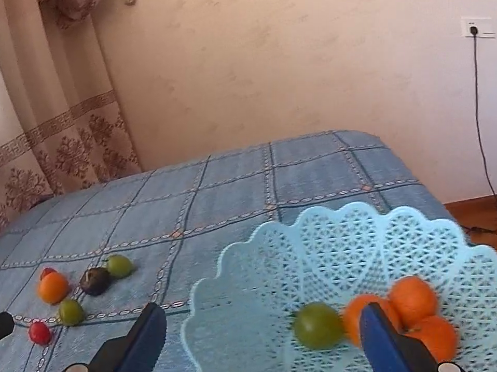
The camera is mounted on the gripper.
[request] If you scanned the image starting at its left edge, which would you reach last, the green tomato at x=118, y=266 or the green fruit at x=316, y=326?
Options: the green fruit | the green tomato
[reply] the green fruit
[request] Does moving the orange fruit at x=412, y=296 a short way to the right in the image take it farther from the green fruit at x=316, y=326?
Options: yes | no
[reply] yes
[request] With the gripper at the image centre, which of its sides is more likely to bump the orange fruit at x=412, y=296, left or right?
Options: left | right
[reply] right
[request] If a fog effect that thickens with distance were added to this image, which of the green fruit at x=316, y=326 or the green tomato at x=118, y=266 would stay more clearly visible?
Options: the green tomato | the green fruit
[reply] the green fruit
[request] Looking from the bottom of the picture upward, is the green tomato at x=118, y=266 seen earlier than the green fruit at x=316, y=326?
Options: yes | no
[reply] no
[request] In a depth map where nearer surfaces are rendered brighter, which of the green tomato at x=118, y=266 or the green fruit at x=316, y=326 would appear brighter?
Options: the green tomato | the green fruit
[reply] the green fruit
